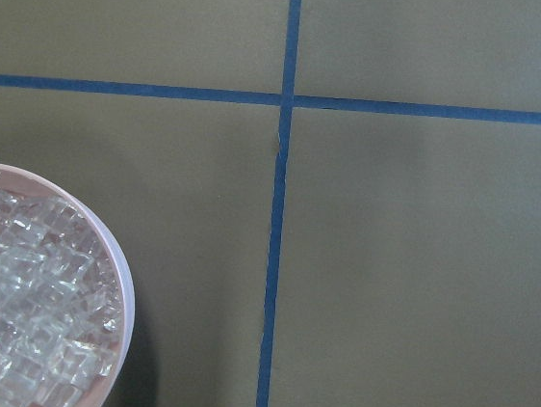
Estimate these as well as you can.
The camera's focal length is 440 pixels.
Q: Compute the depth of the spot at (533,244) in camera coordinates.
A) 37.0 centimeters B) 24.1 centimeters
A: A) 37.0 centimeters
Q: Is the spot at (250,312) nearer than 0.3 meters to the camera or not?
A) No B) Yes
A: A) No
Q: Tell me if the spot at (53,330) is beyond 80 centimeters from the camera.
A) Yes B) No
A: B) No
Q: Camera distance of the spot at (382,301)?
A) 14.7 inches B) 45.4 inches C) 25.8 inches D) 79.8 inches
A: A) 14.7 inches
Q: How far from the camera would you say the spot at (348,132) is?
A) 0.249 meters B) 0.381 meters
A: B) 0.381 meters
